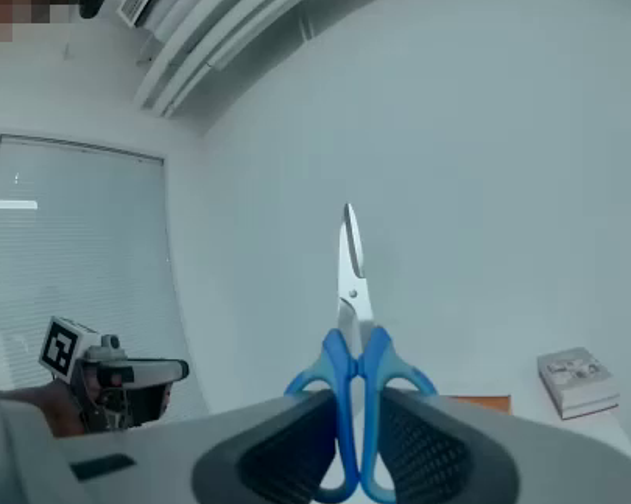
Taking depth into account, the spot at pixel (141, 263) and the spot at pixel (493, 294) are 1.663 m apart.
The camera is separated from the spot at pixel (493, 294) by 0.624 m.
The spot at pixel (408, 63) lies at roughly 0.782 m from the camera.
The camera is separated from the spot at pixel (340, 439) by 0.093 m.
The spot at pixel (250, 154) and the spot at pixel (175, 399) are 1.434 m apart.
From where the picture was taken, the spot at pixel (141, 263) is about 1.205 m away.
The distance between the camera and the spot at pixel (256, 316) comes out to 1.269 m.
The spot at pixel (250, 154) appears at a camera distance of 1.337 m.
